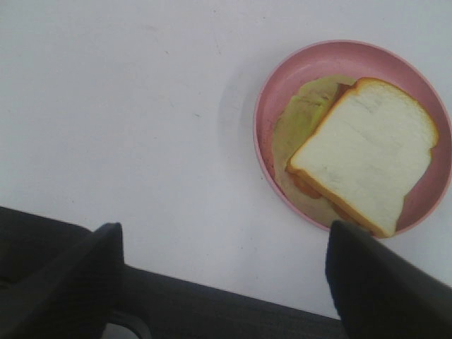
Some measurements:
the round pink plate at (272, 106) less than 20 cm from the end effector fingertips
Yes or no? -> no
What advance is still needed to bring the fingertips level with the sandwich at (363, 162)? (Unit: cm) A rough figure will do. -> approx. 20 cm
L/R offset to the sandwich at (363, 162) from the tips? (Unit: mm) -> right by 132 mm
